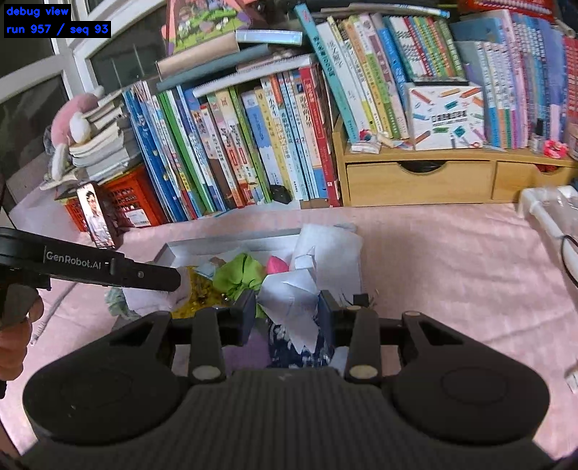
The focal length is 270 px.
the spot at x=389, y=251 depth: 13.1 in
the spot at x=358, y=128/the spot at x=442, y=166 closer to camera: the spot at x=442, y=166
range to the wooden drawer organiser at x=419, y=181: 14.3 in
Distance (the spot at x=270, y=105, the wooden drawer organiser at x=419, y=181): 10.3 in
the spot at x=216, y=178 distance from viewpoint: 19.7 in
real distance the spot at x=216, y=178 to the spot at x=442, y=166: 15.7 in
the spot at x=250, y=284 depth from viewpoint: 11.4 in
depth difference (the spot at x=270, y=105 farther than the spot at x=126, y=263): 10.1 in
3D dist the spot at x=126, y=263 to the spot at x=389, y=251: 11.8 in
